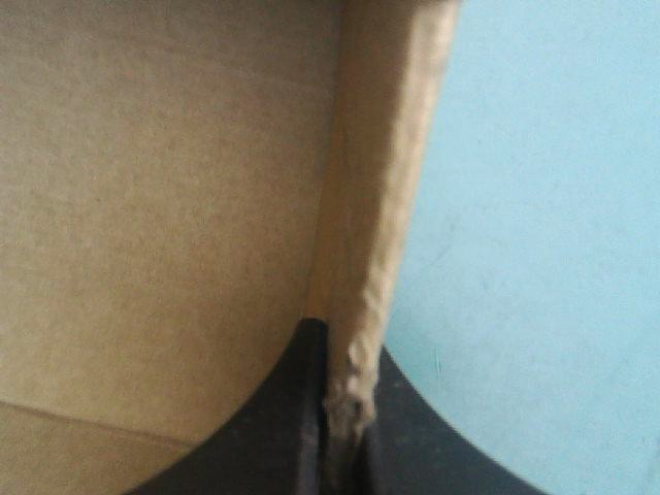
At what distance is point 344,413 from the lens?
90 mm

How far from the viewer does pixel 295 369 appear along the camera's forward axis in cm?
9.3

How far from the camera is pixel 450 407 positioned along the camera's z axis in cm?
19.2

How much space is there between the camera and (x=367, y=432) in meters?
0.075

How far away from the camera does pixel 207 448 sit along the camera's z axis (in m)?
0.069

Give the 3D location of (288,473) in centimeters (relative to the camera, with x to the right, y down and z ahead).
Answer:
(-0.5, 3.1, 6.3)

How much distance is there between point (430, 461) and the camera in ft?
0.220

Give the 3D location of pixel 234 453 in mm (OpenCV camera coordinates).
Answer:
(-12, 30, 68)

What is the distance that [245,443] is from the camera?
70mm

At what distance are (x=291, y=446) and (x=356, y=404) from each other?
16 mm

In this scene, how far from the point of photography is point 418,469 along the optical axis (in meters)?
0.065

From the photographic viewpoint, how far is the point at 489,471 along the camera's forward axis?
2.54 inches

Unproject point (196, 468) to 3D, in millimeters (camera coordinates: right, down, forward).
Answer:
(-16, 30, 64)
